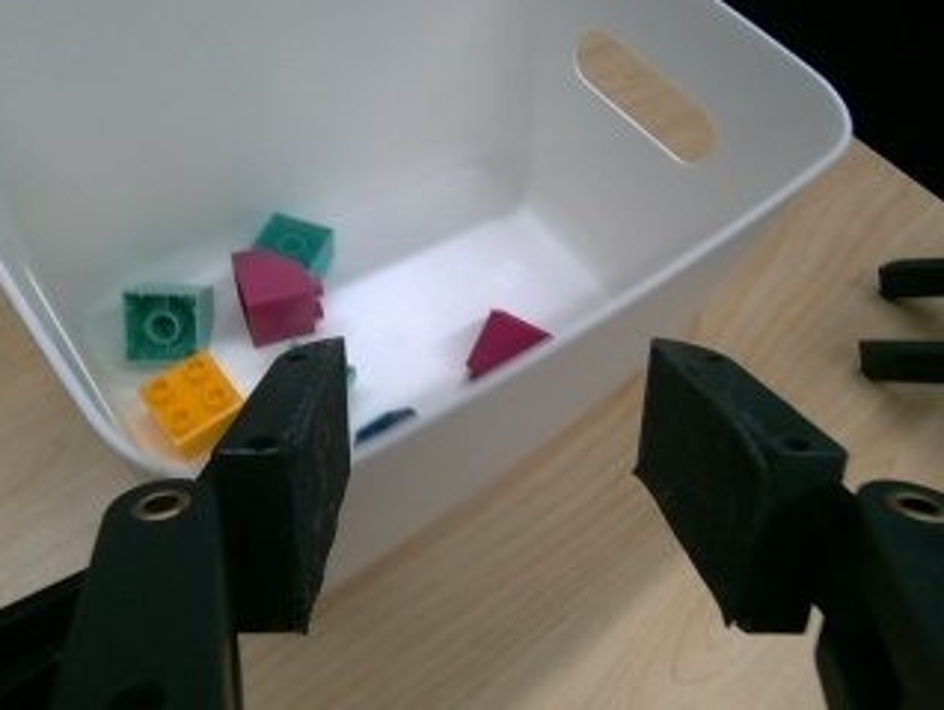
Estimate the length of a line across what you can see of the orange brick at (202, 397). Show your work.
True span ≈ 3.2 cm
Endpoints: (160, 430), (226, 380)
Span in the image = √((226 − 160)² + (430 − 380)²) = 83 px
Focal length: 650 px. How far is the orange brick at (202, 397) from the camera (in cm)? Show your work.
Depth = focal length × true span / span in the image = 650 × 3.2 / 83 = 25.1 cm
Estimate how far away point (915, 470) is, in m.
0.33
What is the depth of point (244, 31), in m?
0.24
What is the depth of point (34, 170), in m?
0.22
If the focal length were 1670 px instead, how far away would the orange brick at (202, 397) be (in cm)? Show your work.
Depth = focal length × true span / span in the image = 1670 × 3.2 / 83 = 64.4 cm
